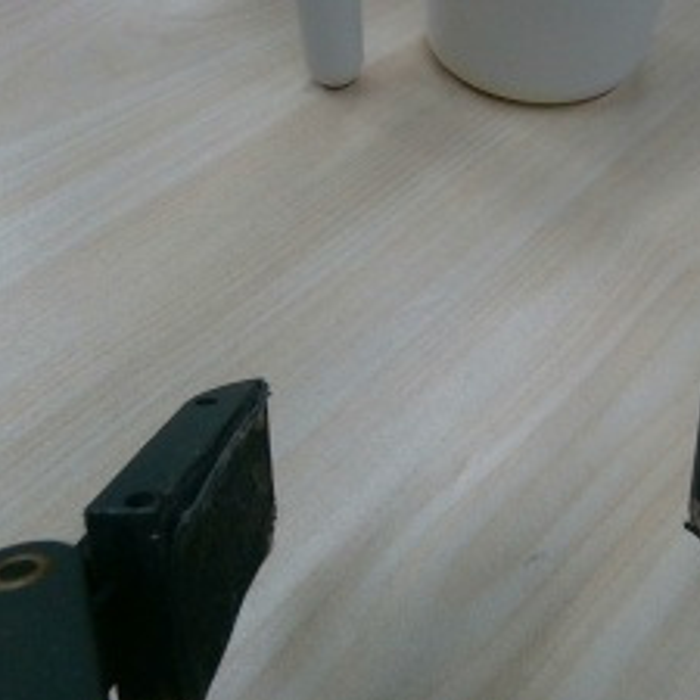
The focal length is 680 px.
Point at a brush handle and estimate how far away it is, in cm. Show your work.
Pixel: (331, 38)
Endpoints: (306, 45), (362, 45)
Size in the image = 362 − 306 = 56 px
True size ≈ 1.6 cm
Distance from the camera = focal length × true size ÷ size in the image = 680 × 1.6 ÷ 56 = 19.4 cm
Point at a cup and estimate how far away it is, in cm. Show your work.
Pixel: (542, 38)
Endpoints: (430, 52), (645, 52)
Size in the image = 645 − 430 = 215 px
True size ≈ 6.4 cm
Distance from the camera = focal length × true size ÷ size in the image = 680 × 6.4 ÷ 215 = 20.2 cm
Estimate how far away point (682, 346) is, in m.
0.159
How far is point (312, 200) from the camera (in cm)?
18.0
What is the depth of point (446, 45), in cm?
20.4
